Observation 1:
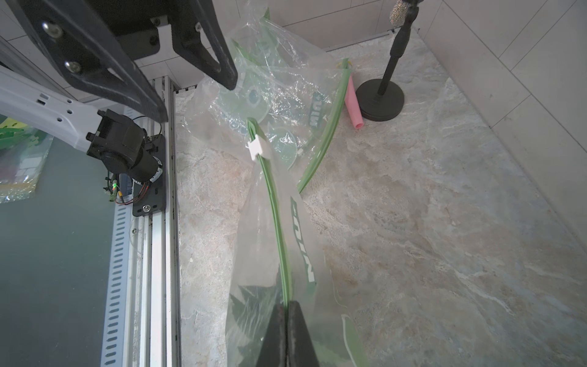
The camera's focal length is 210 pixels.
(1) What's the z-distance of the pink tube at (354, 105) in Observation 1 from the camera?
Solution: approximately 487 millimeters
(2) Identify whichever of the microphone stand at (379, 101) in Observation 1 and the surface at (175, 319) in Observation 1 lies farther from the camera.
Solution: the microphone stand at (379, 101) in Observation 1
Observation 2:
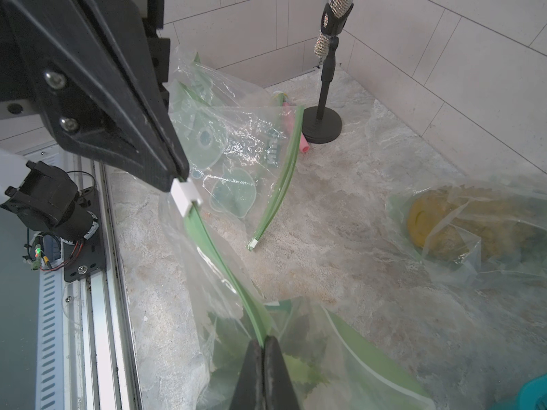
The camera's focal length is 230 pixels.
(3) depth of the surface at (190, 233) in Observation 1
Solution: approximately 440 millimeters
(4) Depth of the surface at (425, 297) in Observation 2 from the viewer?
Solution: approximately 388 millimeters
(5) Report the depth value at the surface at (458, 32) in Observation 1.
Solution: approximately 479 millimeters
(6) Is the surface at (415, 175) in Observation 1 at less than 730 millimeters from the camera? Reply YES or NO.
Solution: YES
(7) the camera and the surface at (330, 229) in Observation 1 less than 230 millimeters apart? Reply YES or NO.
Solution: NO
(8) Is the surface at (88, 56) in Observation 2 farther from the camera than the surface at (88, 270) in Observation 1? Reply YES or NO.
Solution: NO
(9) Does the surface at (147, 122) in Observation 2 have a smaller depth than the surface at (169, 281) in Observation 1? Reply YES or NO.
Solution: YES
